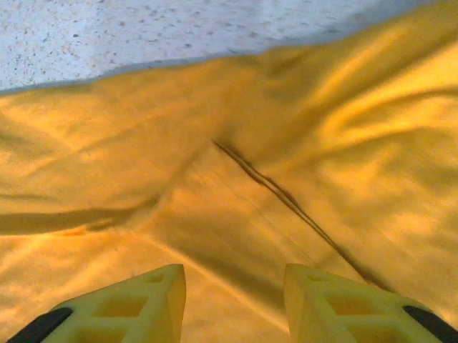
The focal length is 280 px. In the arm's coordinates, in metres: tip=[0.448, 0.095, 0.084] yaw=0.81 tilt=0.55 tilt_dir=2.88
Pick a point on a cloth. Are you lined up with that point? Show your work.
Cloth: at (215, 143)
Going straight down, the gripper lands at: (267, 237)
Gap right in the picture ~ -0.028 m
Gap up in the picture ~ 0.054 m
Picture right, in the arm's axes = (cos(yaw), sin(yaw)) = (cos(0.81), sin(0.81)) = (0.689, 0.724)
Picture up, in the arm's axes = (-sin(yaw), cos(yaw)) = (-0.724, 0.689)
Move = gap right * picture right + gap up * picture up = -0.028 * (0.689, 0.724) + 0.054 * (-0.724, 0.689) = (-0.058, 0.017) m
New position = tip + move = (0.448, 0.095) + (-0.058, 0.017) = (0.390, 0.112) m
Distance to move = sqrt((-0.058)**2 + 0.017**2) = 0.060 m
Lined up (within 0.02 m)? 0.060 >= 0.02, so no
